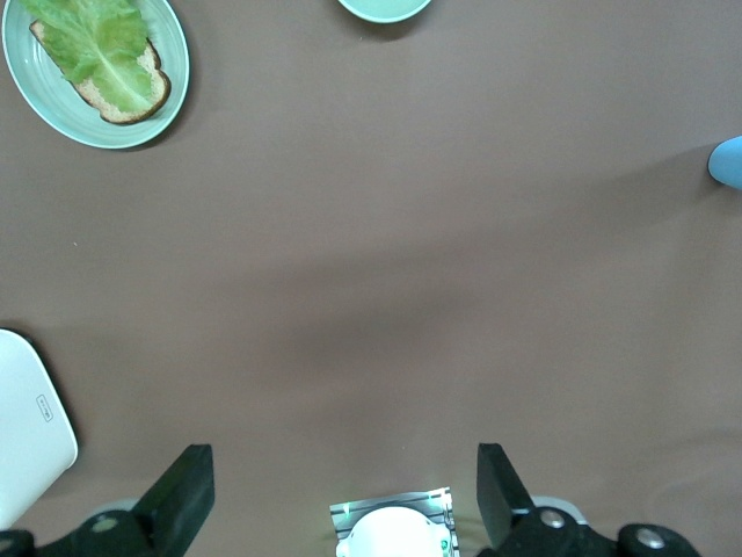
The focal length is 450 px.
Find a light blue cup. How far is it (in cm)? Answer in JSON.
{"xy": [725, 161], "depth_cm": 56.0}
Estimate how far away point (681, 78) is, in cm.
55.2
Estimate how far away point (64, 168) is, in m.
0.56
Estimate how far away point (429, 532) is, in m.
0.70
